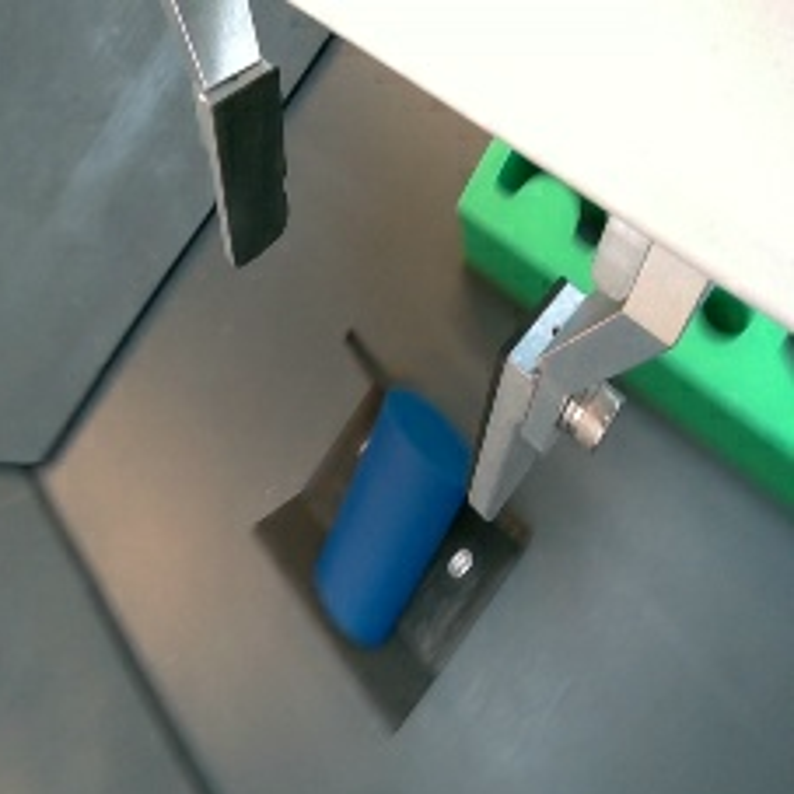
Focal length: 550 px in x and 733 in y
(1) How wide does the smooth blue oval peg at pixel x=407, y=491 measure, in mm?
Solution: 53mm or so.
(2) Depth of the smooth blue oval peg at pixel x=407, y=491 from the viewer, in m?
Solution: 0.256m.
